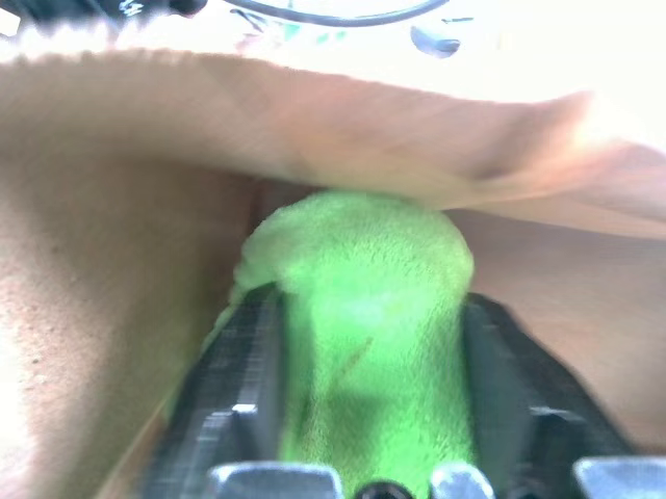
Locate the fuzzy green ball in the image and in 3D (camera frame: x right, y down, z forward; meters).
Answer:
[364,312], at (0.008, 0.014, 0.089)

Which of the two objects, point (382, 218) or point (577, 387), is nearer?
point (577, 387)

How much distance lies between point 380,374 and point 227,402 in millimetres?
36

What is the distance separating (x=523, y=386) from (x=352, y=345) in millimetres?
34

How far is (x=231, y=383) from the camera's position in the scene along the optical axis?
2.55 inches

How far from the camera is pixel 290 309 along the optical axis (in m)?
0.090

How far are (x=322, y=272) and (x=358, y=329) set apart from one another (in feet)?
0.047

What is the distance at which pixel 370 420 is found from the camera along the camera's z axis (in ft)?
0.274

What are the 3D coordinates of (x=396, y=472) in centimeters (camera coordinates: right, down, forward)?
(1.3, 4.3, 7.9)

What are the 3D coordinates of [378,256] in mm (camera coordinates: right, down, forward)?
(11, 1, 89)

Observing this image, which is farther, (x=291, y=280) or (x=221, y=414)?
(x=291, y=280)

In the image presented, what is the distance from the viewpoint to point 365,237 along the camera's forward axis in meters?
0.090

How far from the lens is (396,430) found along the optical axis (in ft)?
0.270

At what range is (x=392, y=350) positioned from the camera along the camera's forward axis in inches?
3.41

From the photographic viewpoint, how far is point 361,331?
0.289 feet

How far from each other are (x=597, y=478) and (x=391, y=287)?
0.155 ft

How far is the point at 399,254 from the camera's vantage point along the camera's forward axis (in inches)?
3.51
